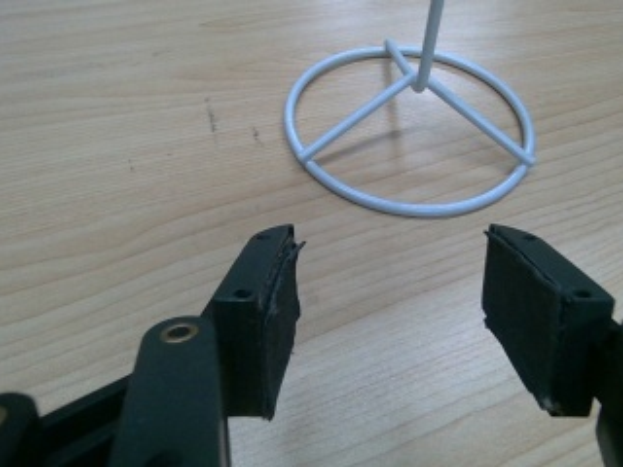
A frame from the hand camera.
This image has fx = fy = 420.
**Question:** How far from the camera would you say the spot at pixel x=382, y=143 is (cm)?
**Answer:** Roughly 22.0cm.

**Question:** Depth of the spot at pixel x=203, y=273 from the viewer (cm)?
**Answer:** Roughly 17.6cm.

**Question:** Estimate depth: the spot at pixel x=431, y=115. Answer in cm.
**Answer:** Roughly 23.2cm.

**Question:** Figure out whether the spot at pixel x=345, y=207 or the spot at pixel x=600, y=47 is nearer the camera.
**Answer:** The spot at pixel x=345, y=207.

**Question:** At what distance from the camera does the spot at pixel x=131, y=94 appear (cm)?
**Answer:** Roughly 24.3cm.

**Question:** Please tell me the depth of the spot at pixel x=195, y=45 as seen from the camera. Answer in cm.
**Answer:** Roughly 27.2cm.

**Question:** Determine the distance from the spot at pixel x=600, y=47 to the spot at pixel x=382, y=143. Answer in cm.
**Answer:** Roughly 19.0cm.

